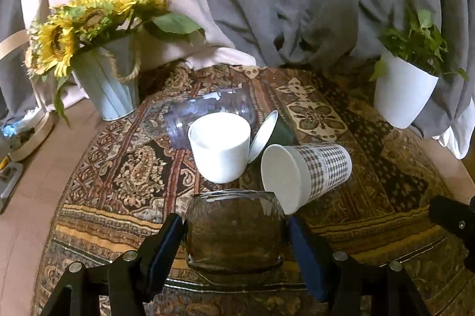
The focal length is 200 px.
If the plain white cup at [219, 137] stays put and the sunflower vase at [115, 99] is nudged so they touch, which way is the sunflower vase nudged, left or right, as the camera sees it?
right
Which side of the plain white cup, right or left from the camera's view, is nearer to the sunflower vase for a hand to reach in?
left
